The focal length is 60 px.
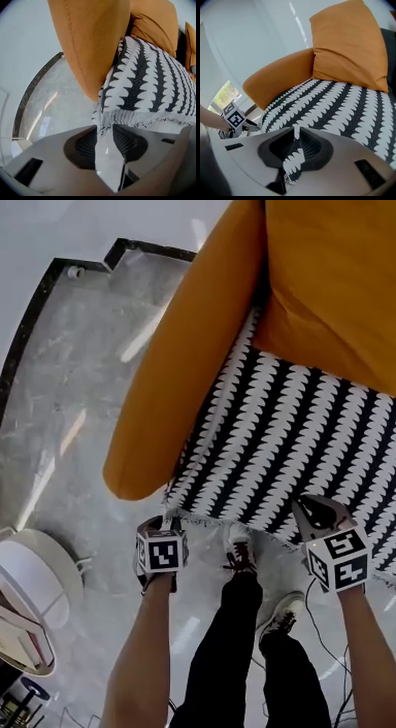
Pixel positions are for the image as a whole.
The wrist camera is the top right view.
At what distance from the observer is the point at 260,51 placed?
2.114 feet

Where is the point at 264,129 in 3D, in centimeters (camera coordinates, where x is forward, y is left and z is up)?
(21.7, 14.9, -14.3)

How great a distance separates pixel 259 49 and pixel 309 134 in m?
1.137

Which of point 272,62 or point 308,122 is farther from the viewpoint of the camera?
point 272,62

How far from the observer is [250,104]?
0.949m

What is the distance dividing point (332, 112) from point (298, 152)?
13.5 cm

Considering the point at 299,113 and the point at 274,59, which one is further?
the point at 274,59

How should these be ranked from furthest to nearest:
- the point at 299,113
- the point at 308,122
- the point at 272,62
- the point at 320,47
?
1. the point at 272,62
2. the point at 320,47
3. the point at 299,113
4. the point at 308,122

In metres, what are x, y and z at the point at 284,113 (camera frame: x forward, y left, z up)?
(0.202, 0.048, -0.058)

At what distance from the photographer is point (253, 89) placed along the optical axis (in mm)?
226

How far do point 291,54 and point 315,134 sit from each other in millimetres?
370

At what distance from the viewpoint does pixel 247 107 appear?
0.945 meters

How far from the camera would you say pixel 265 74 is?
23.3 cm

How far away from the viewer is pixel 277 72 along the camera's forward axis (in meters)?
0.254

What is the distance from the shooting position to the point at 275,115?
0.719 ft

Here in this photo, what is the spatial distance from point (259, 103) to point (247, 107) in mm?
1088

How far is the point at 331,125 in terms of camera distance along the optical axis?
4.61 inches
